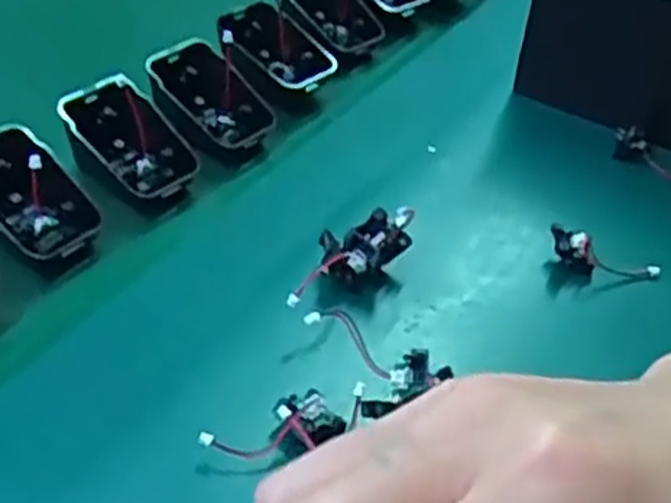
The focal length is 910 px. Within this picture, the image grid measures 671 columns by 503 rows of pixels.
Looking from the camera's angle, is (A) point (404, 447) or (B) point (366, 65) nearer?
(A) point (404, 447)

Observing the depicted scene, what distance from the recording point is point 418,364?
0.351 metres

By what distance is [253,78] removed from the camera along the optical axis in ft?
1.742

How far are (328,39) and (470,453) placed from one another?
45.4 centimetres

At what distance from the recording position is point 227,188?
48.0 cm

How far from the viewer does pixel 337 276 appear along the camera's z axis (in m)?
0.409

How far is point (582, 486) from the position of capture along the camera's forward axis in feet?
0.517

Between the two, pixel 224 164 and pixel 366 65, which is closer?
pixel 224 164

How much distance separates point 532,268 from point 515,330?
0.135 feet

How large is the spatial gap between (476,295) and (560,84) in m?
0.193

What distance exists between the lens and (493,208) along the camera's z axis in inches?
18.37

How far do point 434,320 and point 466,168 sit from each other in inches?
4.75

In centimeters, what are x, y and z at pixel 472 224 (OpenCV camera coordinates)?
(6.9, -1.4, 46.0)

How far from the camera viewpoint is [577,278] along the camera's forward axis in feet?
1.407

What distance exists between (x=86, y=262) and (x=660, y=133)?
1.075 feet

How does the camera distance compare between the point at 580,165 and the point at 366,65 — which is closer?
the point at 580,165

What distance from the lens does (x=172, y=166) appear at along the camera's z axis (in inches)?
18.54

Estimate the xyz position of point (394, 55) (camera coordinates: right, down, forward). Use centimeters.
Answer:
(3.9, -13.0, 60.3)

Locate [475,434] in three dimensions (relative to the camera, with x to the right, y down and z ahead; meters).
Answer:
(0.027, 0.035, 0.175)

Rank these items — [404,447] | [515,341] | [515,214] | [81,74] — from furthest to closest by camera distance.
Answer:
[81,74] → [515,214] → [515,341] → [404,447]

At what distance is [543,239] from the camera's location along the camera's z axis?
0.443 meters

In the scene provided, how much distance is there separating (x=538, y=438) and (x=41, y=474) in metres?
0.227

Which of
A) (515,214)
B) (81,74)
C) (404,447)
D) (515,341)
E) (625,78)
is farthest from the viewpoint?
(81,74)
